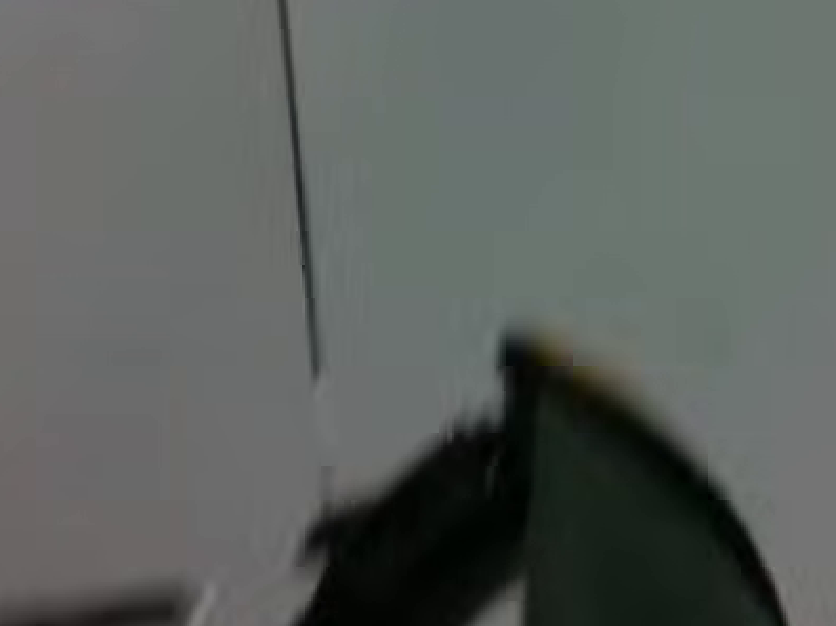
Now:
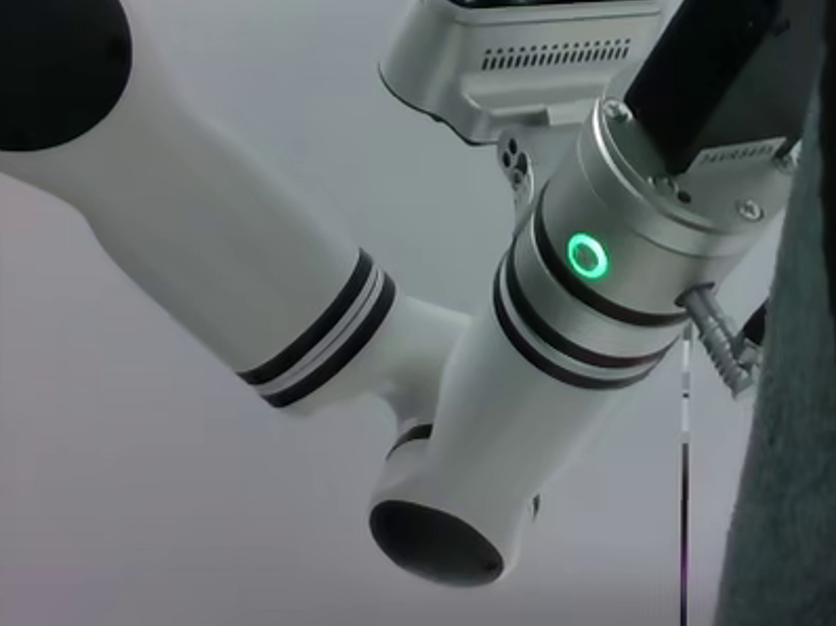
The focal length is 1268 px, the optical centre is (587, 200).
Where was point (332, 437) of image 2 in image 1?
out of view
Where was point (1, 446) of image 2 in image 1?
out of view
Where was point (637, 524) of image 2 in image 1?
out of view
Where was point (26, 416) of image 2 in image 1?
out of view
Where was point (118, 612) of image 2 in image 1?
out of view
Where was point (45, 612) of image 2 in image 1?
out of view
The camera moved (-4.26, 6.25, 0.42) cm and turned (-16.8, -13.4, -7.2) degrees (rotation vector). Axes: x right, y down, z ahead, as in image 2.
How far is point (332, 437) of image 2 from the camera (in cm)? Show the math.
Same point in image 1: out of view, so can't triangulate
Estimated depth: about 71.5 cm
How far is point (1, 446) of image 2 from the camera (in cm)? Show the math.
Same point in image 1: out of view, so can't triangulate
Estimated depth: about 71.5 cm
